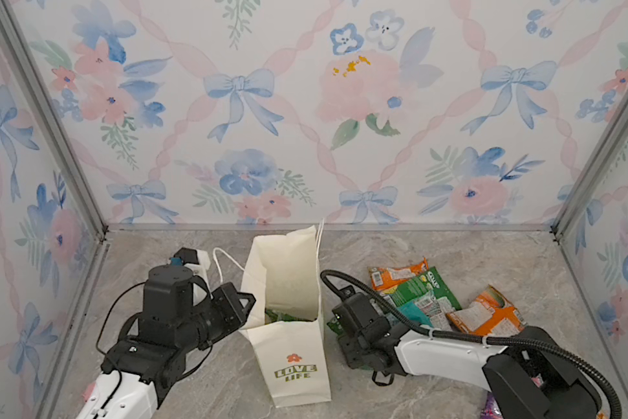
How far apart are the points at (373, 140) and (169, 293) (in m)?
0.67
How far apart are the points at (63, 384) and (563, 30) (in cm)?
118.4
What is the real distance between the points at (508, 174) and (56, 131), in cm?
102.4
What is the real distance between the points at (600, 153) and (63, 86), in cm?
115.4
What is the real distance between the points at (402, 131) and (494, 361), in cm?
66.6
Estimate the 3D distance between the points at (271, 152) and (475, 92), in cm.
44.9
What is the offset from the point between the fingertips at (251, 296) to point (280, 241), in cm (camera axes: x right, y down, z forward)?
4.5, -9.6, 6.3
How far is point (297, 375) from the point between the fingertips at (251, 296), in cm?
16.6
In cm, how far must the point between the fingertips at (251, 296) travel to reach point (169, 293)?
23.3
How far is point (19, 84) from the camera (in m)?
0.93
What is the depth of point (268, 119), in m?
1.04
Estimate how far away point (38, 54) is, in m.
0.92
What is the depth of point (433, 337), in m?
0.67
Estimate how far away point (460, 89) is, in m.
0.99
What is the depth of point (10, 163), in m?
0.91
